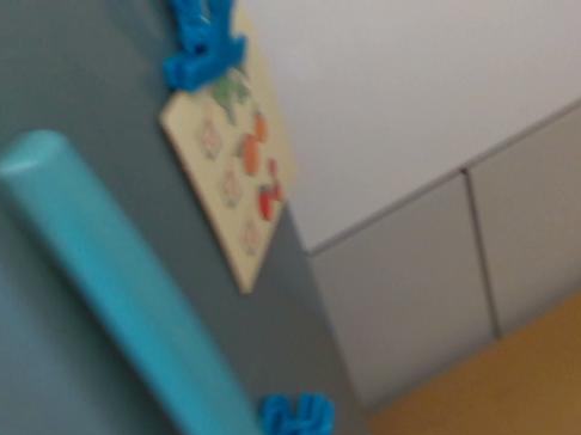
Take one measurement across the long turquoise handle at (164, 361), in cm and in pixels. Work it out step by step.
Physical size ≈ 2.1 cm
Endpoints: (142, 379), (205, 331)
Apparent size = √((205 - 142)² + (379 - 331)²) = 79 px
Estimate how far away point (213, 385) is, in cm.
19.1
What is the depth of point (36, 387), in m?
0.172
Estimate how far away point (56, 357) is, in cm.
16.6
